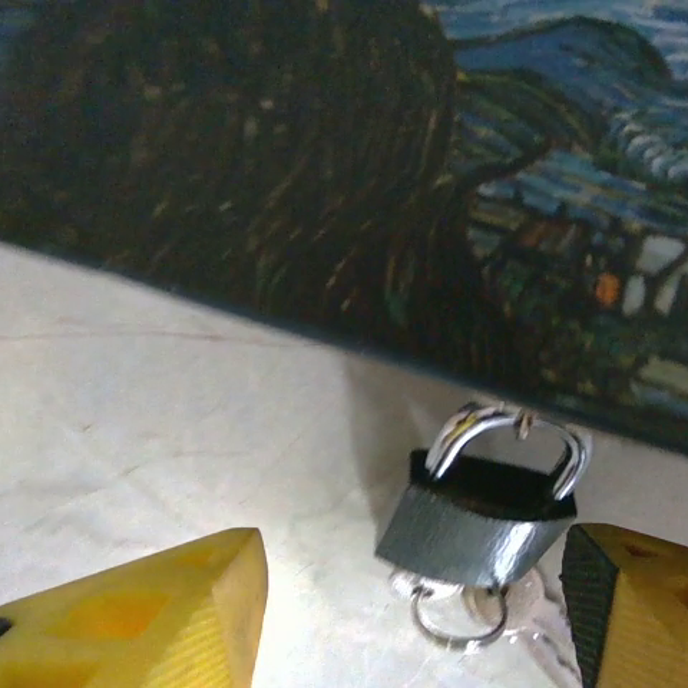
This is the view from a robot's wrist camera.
The blue starry-painting tin at (556,215) sits 0.062 m from the gripper's fingertips.
As shown by the wrist cam, the gripper reaches the key at (456,615) in aim by moving down.
Your fingertips get to the small silvery padlock at (483,523) if you move the hand 0.012 m right, 0.001 m up and 0.007 m forward.
The left/right displacement of the key at (456,615) relative to the tool tip is 0.010 m right.
